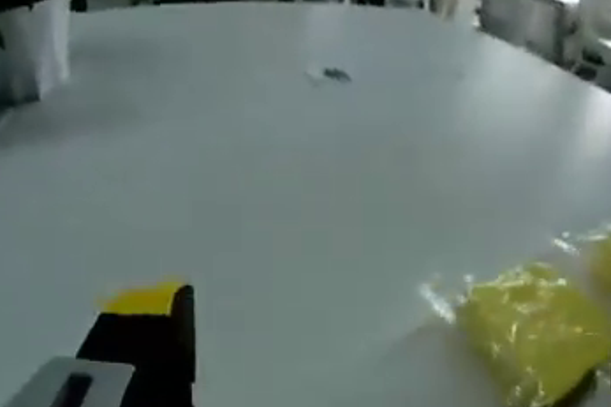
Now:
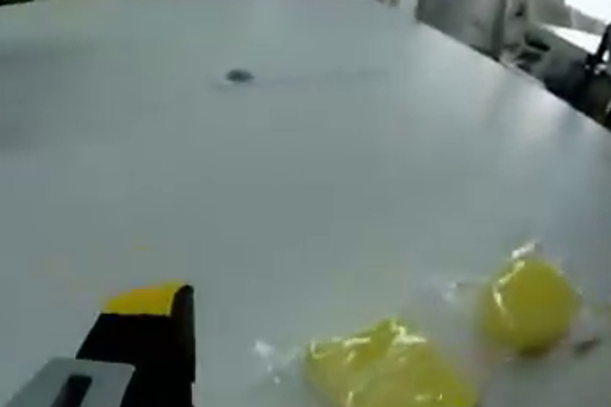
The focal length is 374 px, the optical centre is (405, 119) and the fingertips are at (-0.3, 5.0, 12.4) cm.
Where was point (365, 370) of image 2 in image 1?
[520, 309]
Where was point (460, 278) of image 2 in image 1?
[576, 239]
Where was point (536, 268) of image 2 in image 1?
out of view
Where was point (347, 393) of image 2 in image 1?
[510, 328]
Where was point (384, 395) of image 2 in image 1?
[542, 330]
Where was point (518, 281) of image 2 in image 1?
out of view
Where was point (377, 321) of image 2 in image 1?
[517, 270]
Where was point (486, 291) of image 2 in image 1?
[604, 248]
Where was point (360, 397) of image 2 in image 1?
[521, 331]
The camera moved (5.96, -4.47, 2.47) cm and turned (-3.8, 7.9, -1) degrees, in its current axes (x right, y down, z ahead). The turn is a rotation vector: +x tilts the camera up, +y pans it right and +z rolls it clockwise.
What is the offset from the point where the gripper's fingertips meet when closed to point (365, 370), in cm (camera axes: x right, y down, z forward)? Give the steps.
In image 1: (520, 309)
Lens distortion: too large to triangulate
Depth ≈ 17.2 cm
Right of the camera ≈ -2.2 cm
Down from the camera ≈ 13.9 cm
Offset = (right, down, depth) − fingertips = (-2.2, 13.9, 17.2) − (-0.3, 5.0, 12.4) = (-1.9, 8.9, 4.8) cm
Is that point where the fingertips would close? no
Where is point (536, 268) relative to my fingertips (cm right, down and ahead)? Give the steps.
In image 1: out of view, so can't triangulate
Depth ≈ 27.7 cm
Right of the camera ≈ 10.8 cm
Down from the camera ≈ 12.3 cm
Offset = (right, down, depth) − fingertips = (10.8, 12.3, 27.7) − (-0.3, 5.0, 12.4) = (11.1, 7.3, 15.3) cm
Is that point where the fingertips would close? no
